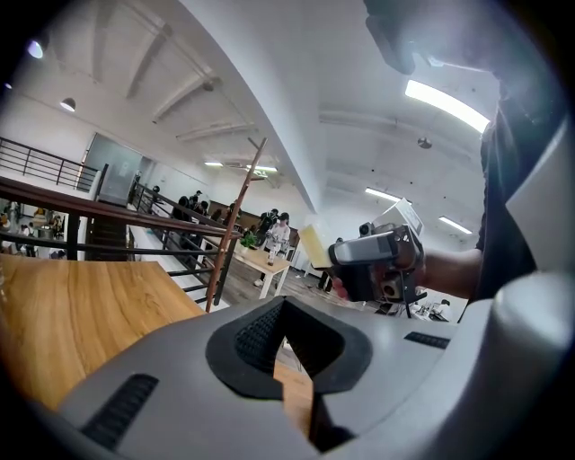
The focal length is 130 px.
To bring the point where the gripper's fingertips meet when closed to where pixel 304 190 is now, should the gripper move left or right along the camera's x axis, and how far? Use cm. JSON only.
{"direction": "right", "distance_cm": 38.1}

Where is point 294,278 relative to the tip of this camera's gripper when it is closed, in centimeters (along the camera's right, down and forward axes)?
(25.7, 128.5, 342.4)

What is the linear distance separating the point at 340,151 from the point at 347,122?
854 millimetres

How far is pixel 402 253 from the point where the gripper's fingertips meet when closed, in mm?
166

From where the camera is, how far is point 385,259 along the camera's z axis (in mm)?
139

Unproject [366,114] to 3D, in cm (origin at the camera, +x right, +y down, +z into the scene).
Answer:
(127.3, -179.7, 154.5)

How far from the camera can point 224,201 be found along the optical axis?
186.22 inches

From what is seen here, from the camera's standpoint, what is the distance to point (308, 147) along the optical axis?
2029mm

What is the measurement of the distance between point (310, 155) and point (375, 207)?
9.515 feet

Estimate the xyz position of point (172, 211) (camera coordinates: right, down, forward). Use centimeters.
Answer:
(-180.9, -29.2, 183.5)

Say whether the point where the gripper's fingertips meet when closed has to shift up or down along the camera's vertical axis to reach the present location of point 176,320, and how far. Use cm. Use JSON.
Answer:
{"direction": "down", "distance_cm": 25.7}

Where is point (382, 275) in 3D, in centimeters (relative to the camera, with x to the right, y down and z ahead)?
(15.3, 7.2, 18.0)

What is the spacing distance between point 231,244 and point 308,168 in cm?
188.2

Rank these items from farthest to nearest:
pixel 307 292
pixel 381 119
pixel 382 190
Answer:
pixel 382 190, pixel 307 292, pixel 381 119

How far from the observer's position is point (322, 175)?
3.360 metres

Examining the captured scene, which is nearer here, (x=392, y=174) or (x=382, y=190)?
(x=392, y=174)

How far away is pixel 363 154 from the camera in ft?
8.159

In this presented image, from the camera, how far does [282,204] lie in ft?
15.130

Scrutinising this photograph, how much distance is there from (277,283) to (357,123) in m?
3.429

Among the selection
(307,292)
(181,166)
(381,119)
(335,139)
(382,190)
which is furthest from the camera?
(181,166)

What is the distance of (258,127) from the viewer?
1.166 m

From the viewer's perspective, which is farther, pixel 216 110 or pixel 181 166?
pixel 181 166

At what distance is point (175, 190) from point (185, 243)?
4.206 metres

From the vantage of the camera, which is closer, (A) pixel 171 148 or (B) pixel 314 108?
(B) pixel 314 108

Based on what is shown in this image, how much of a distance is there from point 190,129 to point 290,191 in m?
4.039

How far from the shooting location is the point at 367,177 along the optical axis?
313.0 centimetres

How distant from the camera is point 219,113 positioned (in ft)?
8.366
